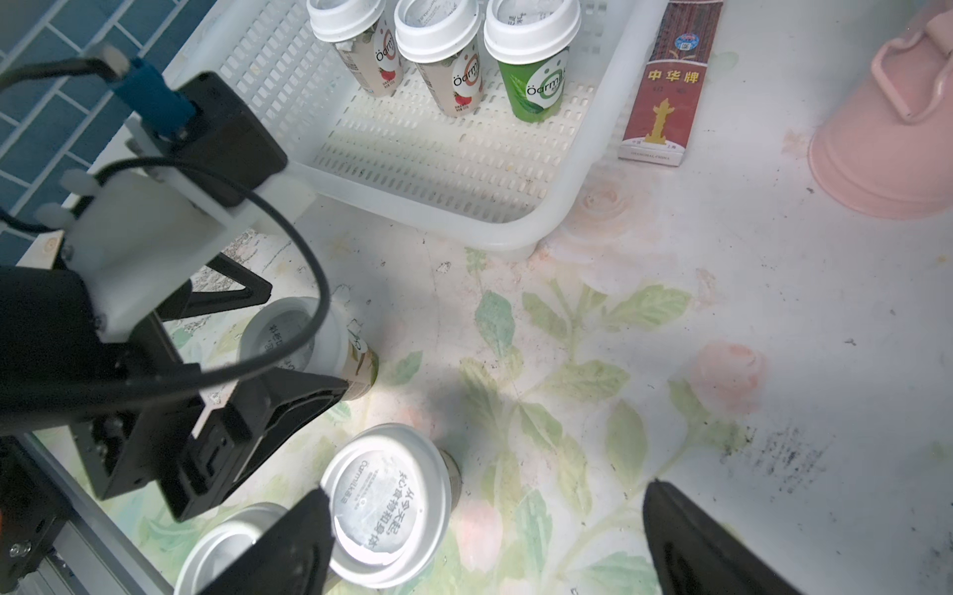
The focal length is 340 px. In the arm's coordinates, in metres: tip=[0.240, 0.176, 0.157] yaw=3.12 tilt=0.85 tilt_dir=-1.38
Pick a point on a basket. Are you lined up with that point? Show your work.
Basket: at (481, 176)
Spot straight below the gripper: (532, 467)
Error right in the image ≈ -0.034 m
Error up in the image ≈ 0.228 m
Image right, in the arm's axes = (cos(yaw), sin(yaw)) = (cos(3.12), sin(3.12)) = (-1.000, 0.022)
Image up, in the arm's axes = (-sin(yaw), cos(yaw)) = (-0.022, -1.000)
Move = error right * image right + error up * image up = -0.034 * (-1.000, 0.022) + 0.228 * (-0.022, -1.000) = (0.029, -0.229) m
Target = tip + move = (0.240, 0.176) + (0.029, -0.229) = (0.269, -0.053) m
Distance to move = sqrt(0.029^2 + (-0.229)^2) = 0.231 m
Lined up (within 0.02 m)? 0.231 >= 0.02, so no
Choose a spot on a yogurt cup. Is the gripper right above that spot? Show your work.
Yogurt cup: at (438, 26)
Spot straight below the gripper: (532, 467)
Error right in the image ≈ -0.049 m
Error up in the image ≈ 0.295 m
Image right, in the arm's axes = (cos(yaw), sin(yaw)) = (cos(3.12), sin(3.12)) = (-1.000, 0.022)
Image up, in the arm's axes = (-sin(yaw), cos(yaw)) = (-0.022, -1.000)
Move = error right * image right + error up * image up = -0.049 * (-1.000, 0.022) + 0.295 * (-0.022, -1.000) = (0.043, -0.296) m
Target = tip + move = (0.240, 0.176) + (0.043, -0.296) = (0.283, -0.120) m
Distance to move = sqrt(0.043^2 + (-0.296)^2) = 0.299 m
Lined up (within 0.02 m)? 0.299 >= 0.02, so no
